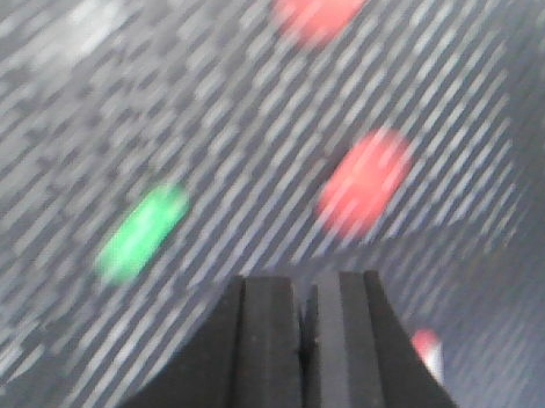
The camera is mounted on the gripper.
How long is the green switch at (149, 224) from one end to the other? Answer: 6.9 cm
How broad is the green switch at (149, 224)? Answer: 2.5 cm
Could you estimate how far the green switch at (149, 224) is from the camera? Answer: 33.4 cm
